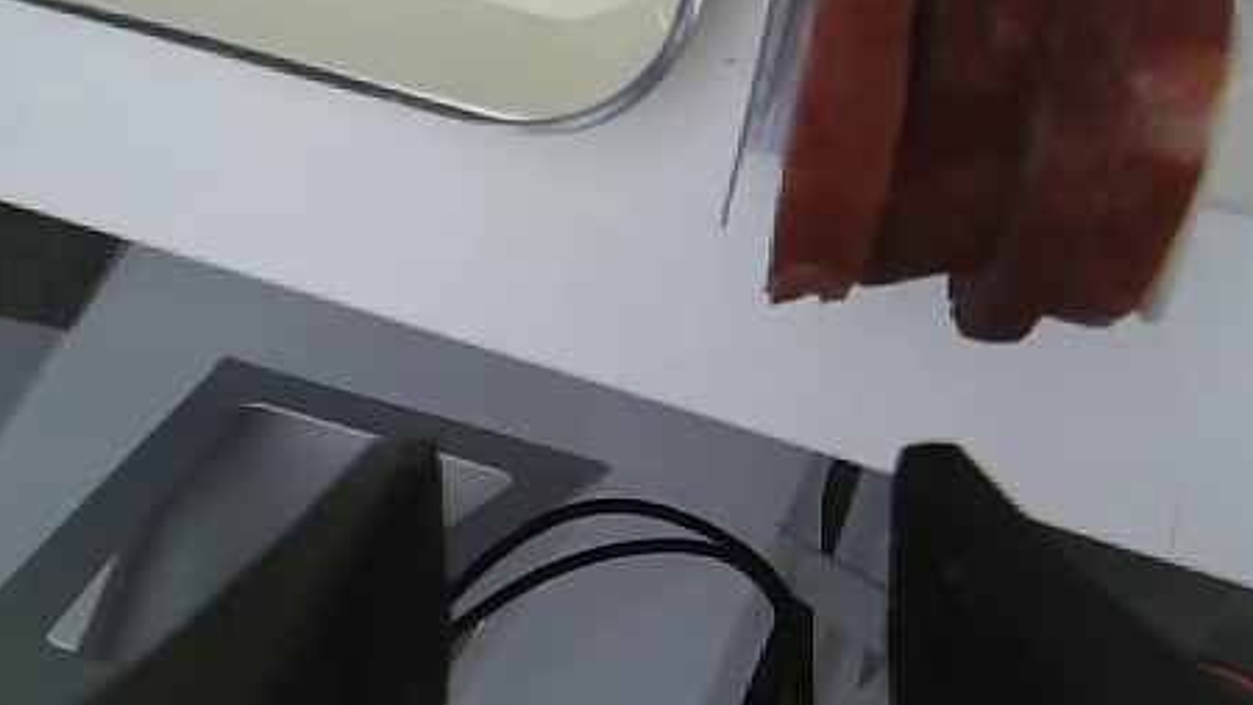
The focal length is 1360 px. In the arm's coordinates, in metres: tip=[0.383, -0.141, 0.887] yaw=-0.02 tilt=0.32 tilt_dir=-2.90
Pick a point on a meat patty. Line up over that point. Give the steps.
Meat patty: at (859, 59)
Spot straight below the gripper: (800, 255)
Gap right in the image ≈ 0.004 m
Gap up in the image ≈ 0.026 m
Image right, in the arm's axes = (cos(yaw), sin(yaw)) = (cos(-0.02), sin(-0.02)) = (1.000, -0.020)
Image up, in the arm's axes = (-sin(yaw), cos(yaw)) = (0.020, 1.000)
Move = gap right × image right + gap up × image up = 0.004 × (1.000, -0.020) + 0.026 × (0.020, 1.000) = (0.005, 0.026) m
Target = tip + move = (0.383, -0.141) + (0.005, 0.026) = (0.388, -0.115) m
Length of the move = √(0.005² + 0.026²) = 0.026 m
Lined up before moving (within 0.02 m)? 0.026 ≥ 0.02, so no
